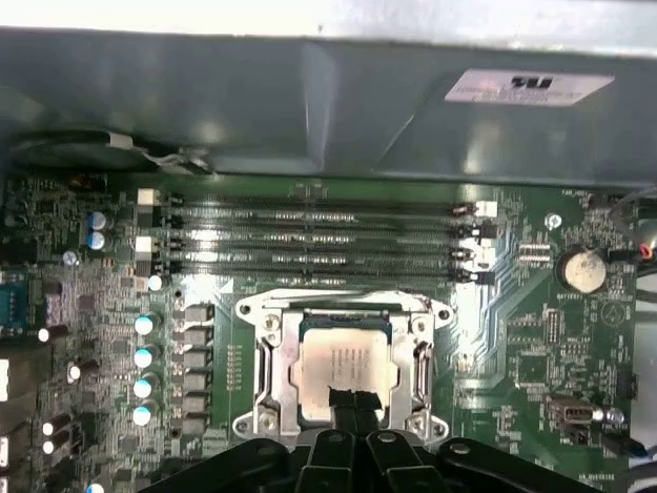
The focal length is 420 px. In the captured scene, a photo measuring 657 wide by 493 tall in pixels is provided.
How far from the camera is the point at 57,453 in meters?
0.19

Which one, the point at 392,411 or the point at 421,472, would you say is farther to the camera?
the point at 392,411

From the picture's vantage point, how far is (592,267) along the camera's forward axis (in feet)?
0.65

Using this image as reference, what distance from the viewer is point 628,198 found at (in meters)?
0.20

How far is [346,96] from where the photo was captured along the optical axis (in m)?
0.10

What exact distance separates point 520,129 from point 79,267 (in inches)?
7.69

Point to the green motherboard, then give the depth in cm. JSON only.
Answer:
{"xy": [539, 339], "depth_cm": 20.4}

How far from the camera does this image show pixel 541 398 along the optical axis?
205mm

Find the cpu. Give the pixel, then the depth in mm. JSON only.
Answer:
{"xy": [346, 365], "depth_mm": 193}

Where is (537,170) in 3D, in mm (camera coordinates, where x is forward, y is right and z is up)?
(178, 90, 32)

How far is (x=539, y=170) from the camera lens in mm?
178

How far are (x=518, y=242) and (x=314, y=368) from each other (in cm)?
11.6

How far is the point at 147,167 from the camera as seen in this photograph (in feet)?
0.63

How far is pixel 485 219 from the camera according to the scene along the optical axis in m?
0.19

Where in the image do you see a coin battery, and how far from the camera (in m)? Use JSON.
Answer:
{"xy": [581, 266], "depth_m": 0.199}

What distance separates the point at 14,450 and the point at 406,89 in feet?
0.73

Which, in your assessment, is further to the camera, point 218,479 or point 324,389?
point 324,389

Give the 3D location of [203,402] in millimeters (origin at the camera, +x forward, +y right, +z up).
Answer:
(192, -58, -72)

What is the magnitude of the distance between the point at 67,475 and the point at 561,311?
0.25m

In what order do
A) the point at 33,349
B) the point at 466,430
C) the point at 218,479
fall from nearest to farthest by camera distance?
the point at 218,479
the point at 33,349
the point at 466,430
